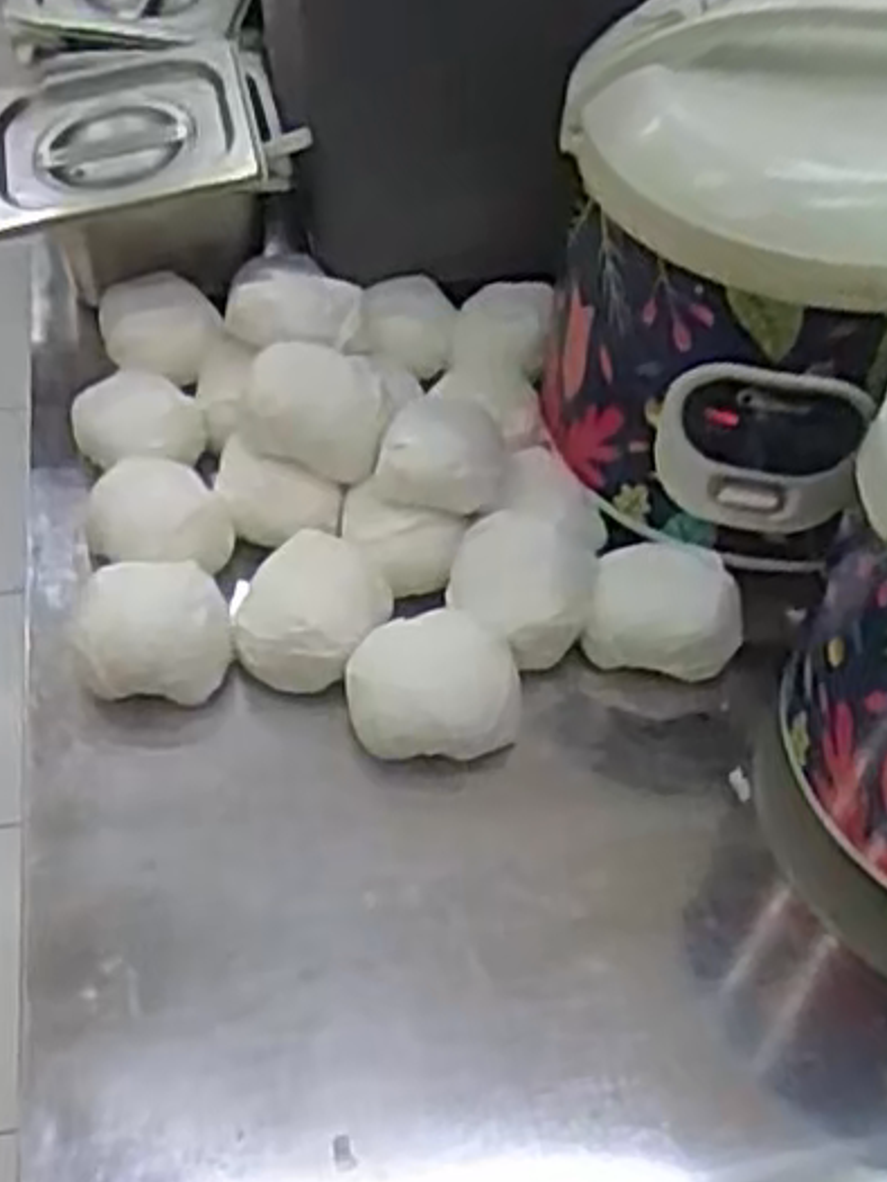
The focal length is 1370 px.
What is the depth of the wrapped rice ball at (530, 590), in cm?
71.3
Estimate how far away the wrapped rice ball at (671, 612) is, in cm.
70.6
